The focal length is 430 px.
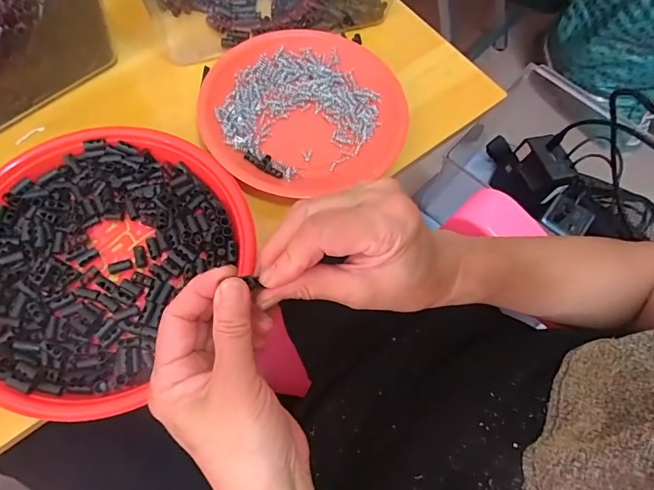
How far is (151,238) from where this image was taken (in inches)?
13.99

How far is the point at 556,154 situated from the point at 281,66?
0.375 metres

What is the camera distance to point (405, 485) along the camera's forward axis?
0.863ft

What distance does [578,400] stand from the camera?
251mm

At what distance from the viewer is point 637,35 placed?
839mm

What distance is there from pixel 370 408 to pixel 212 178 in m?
0.232

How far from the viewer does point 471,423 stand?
0.274 m

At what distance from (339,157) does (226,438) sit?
0.933ft

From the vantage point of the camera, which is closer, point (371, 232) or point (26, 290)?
point (371, 232)

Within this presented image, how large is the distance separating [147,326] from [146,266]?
53 mm

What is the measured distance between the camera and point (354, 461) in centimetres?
29.6

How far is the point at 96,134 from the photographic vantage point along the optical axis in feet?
1.213

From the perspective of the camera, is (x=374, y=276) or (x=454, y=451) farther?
(x=454, y=451)

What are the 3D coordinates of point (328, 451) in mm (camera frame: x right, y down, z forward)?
(1, 154, 318)

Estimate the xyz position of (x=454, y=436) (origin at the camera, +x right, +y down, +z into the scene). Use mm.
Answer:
(79, 120, 272)

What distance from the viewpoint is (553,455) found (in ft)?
0.727

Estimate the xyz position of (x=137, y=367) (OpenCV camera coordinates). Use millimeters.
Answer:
(-145, 93, 317)

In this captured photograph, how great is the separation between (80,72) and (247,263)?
264 millimetres

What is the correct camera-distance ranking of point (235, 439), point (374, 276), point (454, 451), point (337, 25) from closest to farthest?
point (235, 439), point (374, 276), point (454, 451), point (337, 25)

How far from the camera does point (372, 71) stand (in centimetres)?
44.4

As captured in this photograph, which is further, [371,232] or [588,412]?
[588,412]

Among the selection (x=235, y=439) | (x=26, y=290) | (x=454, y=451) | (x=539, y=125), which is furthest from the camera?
(x=539, y=125)

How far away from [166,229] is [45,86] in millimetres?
192
